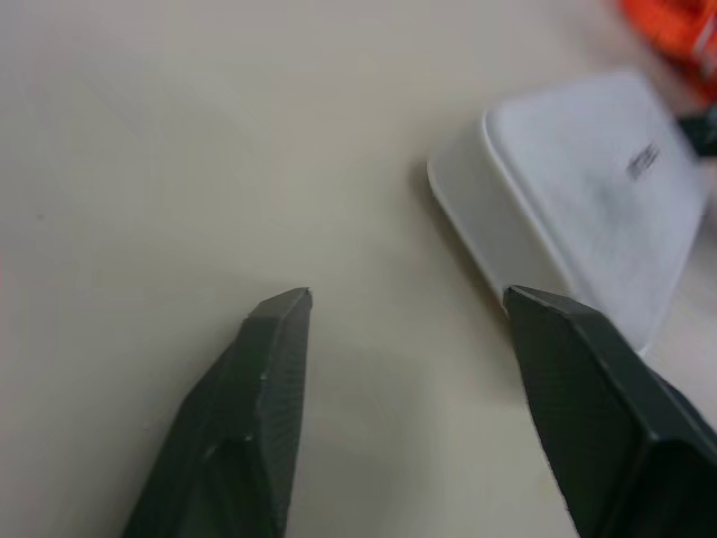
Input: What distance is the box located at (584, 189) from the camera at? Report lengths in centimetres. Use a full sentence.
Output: The camera sees the box located at (584, 189) at a depth of 13.6 centimetres.
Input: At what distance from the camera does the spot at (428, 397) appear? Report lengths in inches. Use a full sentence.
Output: Along the camera's viewing axis, the spot at (428, 397) is 4.5 inches out.
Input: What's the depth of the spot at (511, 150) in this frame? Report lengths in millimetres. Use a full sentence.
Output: From the lens, the spot at (511, 150) is about 122 millimetres away.
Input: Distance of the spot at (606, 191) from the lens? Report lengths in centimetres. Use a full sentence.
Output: In this image, the depth of the spot at (606, 191) is roughly 14.5 centimetres.
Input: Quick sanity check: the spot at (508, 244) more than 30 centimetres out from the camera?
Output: No.
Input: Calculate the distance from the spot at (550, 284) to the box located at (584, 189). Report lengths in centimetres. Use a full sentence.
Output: Measured in 3D, the distance from the spot at (550, 284) to the box located at (584, 189) is 3.5 centimetres.
